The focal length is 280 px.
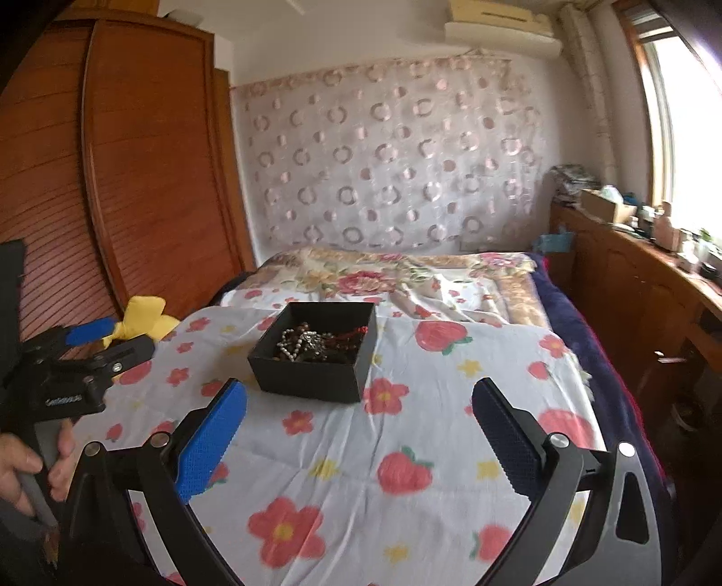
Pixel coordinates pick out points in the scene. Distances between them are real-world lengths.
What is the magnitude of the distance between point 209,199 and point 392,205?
51.89 inches

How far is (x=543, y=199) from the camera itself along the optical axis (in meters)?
1.664

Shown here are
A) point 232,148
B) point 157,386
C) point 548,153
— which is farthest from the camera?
point 232,148

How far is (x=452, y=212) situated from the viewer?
1.915 meters

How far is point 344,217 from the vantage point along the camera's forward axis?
2.099 m

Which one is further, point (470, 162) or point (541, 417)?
point (470, 162)

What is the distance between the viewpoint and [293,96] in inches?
65.32

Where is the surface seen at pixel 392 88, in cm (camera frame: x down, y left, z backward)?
(-153.8, -23.4, -152.6)

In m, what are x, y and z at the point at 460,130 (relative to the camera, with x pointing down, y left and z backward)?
(-1.223, -0.716, -1.589)

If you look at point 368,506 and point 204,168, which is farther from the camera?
point 204,168

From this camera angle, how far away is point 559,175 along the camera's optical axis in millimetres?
1485

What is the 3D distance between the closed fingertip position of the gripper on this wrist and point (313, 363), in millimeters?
150

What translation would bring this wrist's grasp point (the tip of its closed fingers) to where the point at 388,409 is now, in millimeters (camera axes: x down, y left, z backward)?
(75, -30, -151)

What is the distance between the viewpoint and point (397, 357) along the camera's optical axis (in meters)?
0.354

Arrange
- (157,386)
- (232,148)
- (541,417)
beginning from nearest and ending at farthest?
1. (541,417)
2. (157,386)
3. (232,148)

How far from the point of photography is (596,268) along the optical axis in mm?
1165

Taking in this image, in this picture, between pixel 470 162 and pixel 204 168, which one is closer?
pixel 204 168

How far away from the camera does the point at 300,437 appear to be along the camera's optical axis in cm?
25.6

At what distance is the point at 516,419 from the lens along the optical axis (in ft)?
0.236

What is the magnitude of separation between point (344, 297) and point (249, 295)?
39.9 centimetres

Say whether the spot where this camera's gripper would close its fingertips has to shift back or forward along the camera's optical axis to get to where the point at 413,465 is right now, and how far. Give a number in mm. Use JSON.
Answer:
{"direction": "forward", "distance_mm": 87}

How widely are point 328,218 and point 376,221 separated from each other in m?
0.382

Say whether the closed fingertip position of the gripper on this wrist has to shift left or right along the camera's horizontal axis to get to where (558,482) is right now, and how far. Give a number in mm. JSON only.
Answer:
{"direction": "right", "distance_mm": 47}

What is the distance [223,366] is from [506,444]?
1.256 ft

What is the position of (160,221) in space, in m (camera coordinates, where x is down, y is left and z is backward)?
(-0.321, 0.768, -0.837)

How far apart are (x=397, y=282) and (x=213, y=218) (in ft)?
3.002

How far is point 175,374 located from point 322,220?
195.3 cm
